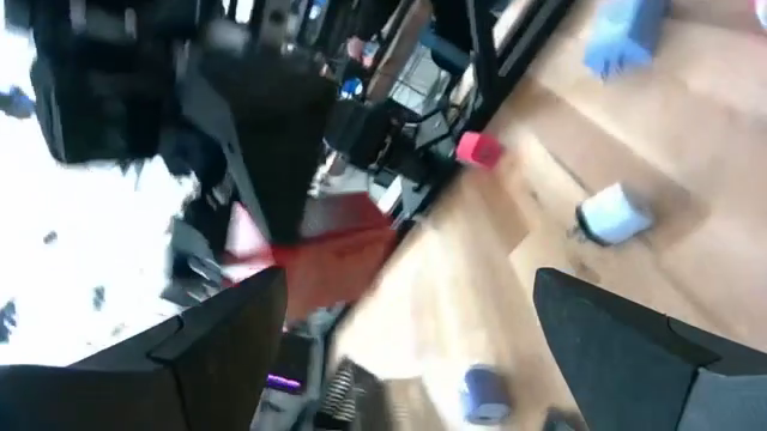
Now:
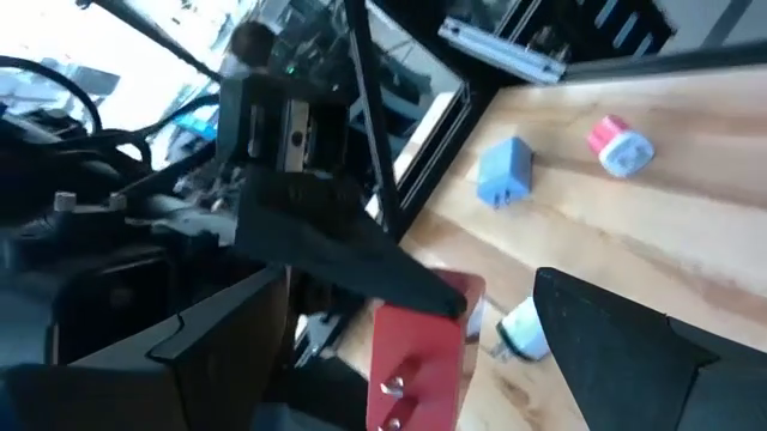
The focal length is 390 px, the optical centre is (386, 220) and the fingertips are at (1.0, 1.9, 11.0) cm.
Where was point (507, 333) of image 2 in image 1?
[584, 219]
